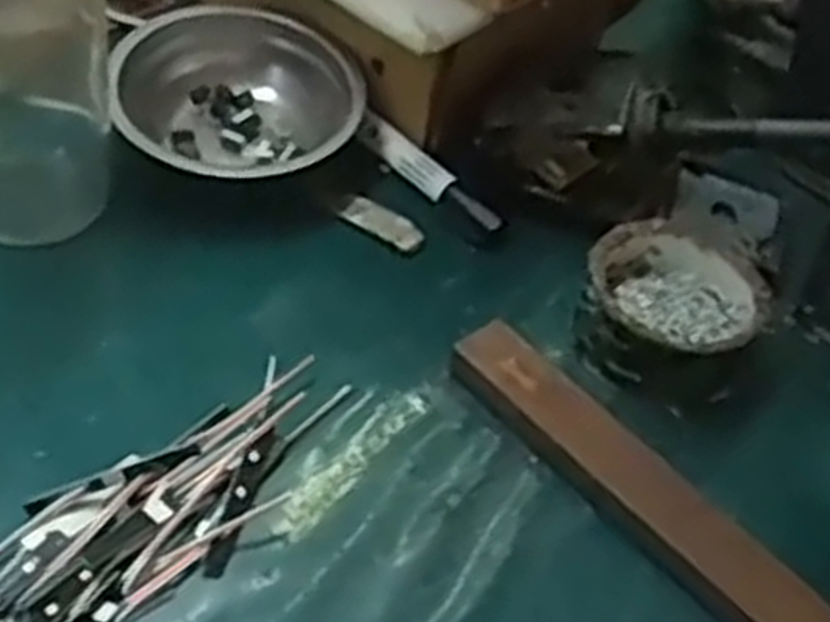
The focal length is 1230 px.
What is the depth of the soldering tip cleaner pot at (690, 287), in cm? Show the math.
Edges: (588, 293), (769, 293)
Physical span ≈ 8.5 cm
Span in the image = 769 - 588 = 181 px
Depth = focal length × physical span / span in the image = 1230 × 8.5 / 181 = 57.8 cm
